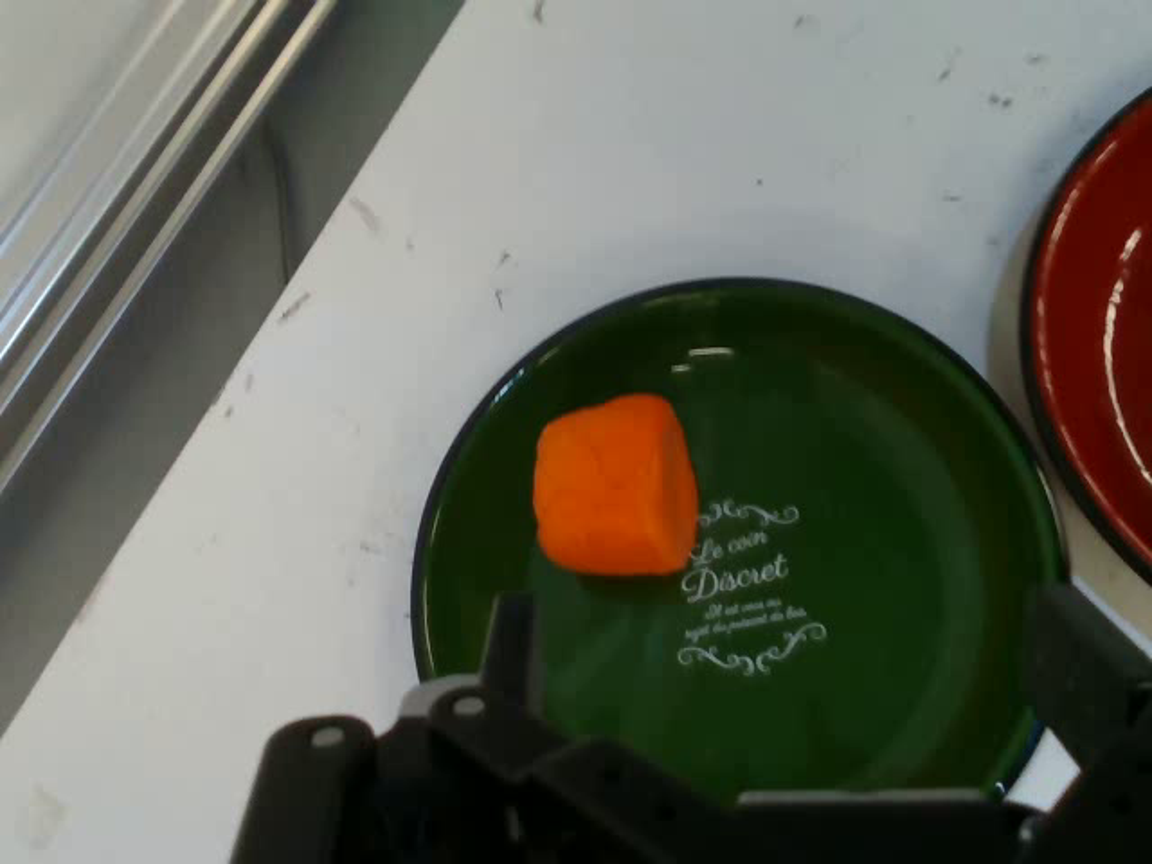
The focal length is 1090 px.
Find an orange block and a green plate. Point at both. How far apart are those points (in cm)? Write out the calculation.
Orange block: at (618, 483), depth ≈ 36.7 cm
Green plate: at (899, 449), depth ≈ 40.0 cm
Offset across the image ≈ 10.4 cm
Depth offset = 40.0 - 36.7 = 3.3 cm
Distance = √(offset across the image² + depth offset²) = √(10.4² + 3.3²) = 10.9 cm
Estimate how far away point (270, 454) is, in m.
0.47
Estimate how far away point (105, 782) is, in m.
0.43
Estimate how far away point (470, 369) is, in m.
0.46
